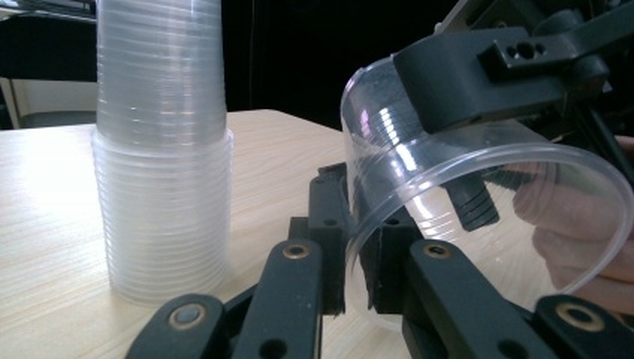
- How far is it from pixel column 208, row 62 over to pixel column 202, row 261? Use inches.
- 4.3 inches
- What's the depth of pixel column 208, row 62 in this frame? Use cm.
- 15.8 centimetres
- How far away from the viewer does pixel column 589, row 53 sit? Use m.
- 0.078 metres
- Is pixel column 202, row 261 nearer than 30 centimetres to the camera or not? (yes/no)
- Yes
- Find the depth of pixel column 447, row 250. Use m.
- 0.070 metres
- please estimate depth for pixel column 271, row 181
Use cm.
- 36.1 centimetres
